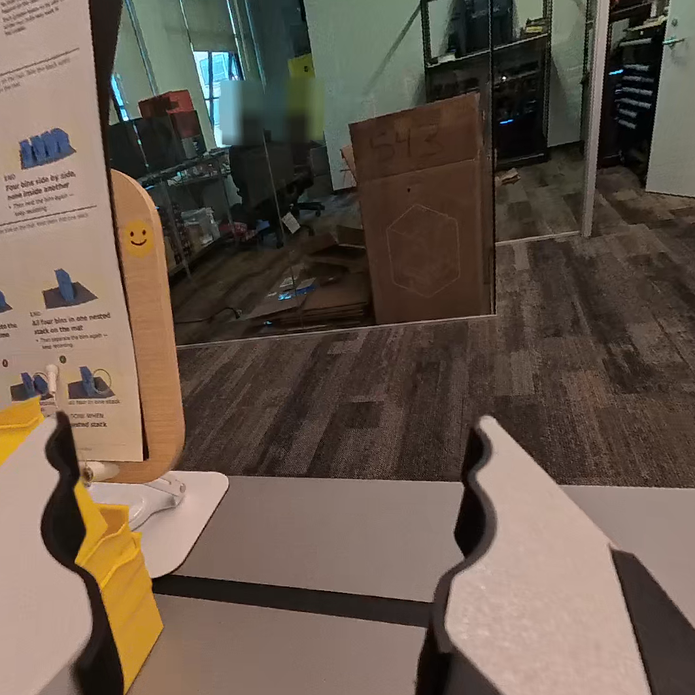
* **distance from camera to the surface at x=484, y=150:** 2.58 meters
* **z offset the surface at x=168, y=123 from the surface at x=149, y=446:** 4.49 meters
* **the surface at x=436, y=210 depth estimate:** 2.65 meters
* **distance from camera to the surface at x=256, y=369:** 2.69 meters
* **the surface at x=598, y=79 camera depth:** 3.45 meters
